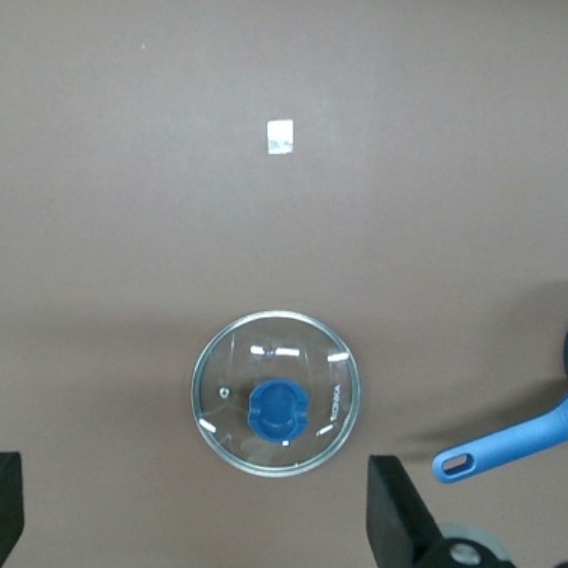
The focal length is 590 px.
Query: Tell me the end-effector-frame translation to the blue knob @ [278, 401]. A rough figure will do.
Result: 5 cm right, 12 cm down, 38 cm forward
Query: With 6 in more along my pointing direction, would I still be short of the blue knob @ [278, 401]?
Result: yes
